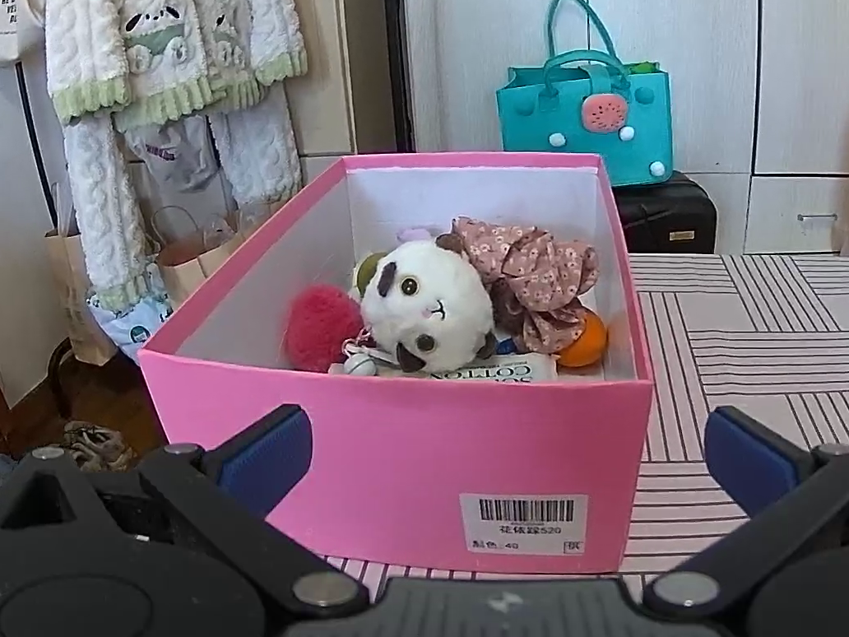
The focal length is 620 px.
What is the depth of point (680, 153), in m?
1.224
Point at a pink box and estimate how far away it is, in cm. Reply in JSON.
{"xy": [401, 460], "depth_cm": 22.1}
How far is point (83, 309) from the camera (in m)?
1.216
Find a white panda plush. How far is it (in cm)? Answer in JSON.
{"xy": [428, 307], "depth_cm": 32.2}
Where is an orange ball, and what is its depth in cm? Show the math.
Location: (585, 345)
Edge pixels: (573, 370), (600, 317)
Apparent size = sqrt((600 - 573)^2 + (370 - 317)^2) = 59 px
Actual size ≈ 3.6 cm
Depth = focal length * actual size / apparent size = 620 * 3.6 / 59 = 37.8 cm
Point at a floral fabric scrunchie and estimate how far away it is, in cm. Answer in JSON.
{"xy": [535, 276], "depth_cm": 35.8}
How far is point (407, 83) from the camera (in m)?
1.186
